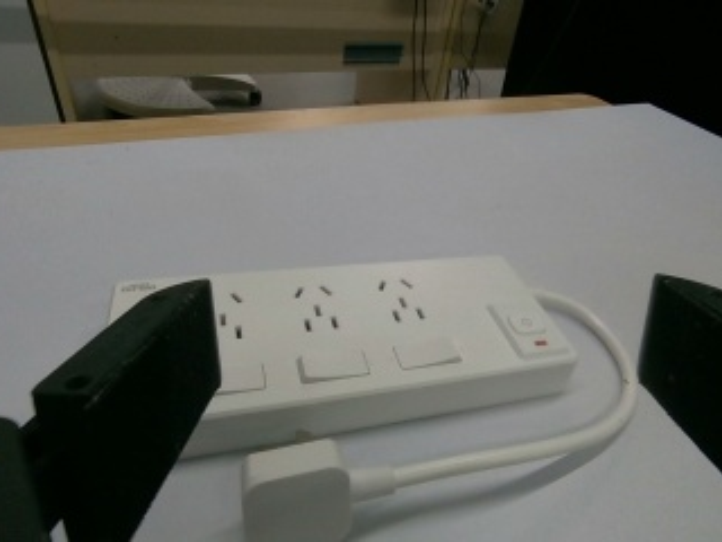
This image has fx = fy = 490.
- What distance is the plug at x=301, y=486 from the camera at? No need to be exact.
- 16 centimeters.
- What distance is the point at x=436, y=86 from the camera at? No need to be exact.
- 170 centimeters.
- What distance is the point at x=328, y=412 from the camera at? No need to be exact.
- 20 centimeters.
